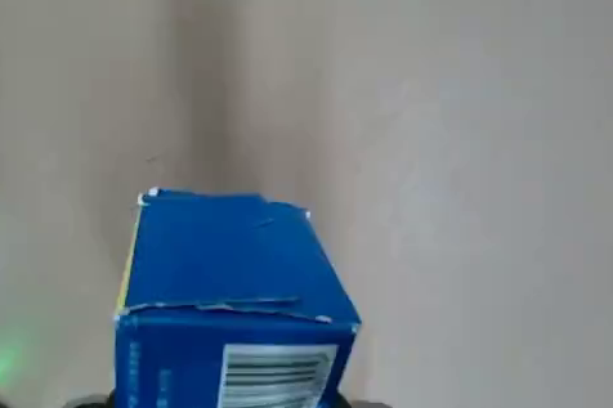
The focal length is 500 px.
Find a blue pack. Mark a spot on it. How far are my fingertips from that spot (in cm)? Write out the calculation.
Where the fingertips would meet: at (229, 371), depth ~ 15.6 cm
Blue pack: at (237, 321), depth ~ 9.1 cm
Ahead = object depth - fingertip depth = 9.1 - 15.6 = -6.5 cm
Right of the fingertips ~ 0.5 cm
Down from the fingertips ~ -3.0 cm
Total distance = sqrt(ahead**2 + right**2 + down**2) = sqrt((-6.5)**2 + 0.5**2 + (-3.0)**2) = 7.2 cm
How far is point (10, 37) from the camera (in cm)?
46.5
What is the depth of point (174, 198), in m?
0.137
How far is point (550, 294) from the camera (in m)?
0.508
